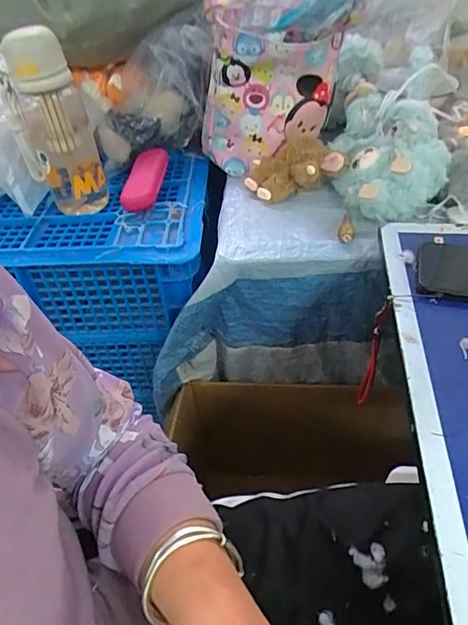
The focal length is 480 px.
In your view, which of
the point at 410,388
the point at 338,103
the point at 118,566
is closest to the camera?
the point at 118,566

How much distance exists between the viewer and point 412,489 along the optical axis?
1.409 feet

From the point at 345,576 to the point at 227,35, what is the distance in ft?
1.946

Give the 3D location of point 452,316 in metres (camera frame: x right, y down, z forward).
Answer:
(0.209, 0.004, 0.458)

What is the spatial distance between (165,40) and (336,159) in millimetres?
300

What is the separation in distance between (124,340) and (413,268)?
41.1cm

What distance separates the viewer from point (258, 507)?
46.8 centimetres

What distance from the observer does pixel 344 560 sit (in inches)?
15.80

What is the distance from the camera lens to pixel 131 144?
72.0 centimetres

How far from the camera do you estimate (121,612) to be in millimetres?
353

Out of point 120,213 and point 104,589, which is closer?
point 104,589

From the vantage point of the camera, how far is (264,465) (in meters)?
0.801

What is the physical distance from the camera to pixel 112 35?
0.704m

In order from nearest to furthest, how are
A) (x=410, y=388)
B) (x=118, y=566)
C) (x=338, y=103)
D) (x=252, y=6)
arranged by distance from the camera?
1. (x=118, y=566)
2. (x=410, y=388)
3. (x=252, y=6)
4. (x=338, y=103)

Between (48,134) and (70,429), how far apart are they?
43.8 centimetres

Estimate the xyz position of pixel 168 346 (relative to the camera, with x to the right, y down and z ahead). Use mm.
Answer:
(-91, 47, 659)

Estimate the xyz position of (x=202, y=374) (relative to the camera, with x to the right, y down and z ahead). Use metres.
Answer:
(-0.048, 0.095, 0.740)

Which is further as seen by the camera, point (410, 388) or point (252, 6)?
point (252, 6)

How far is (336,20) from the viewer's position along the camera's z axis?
1.903 feet

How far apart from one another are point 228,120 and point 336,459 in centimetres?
54.1

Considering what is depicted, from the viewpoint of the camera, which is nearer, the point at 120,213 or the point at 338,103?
the point at 120,213

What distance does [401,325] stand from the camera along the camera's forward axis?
18.03 inches

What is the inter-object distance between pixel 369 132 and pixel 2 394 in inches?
23.99
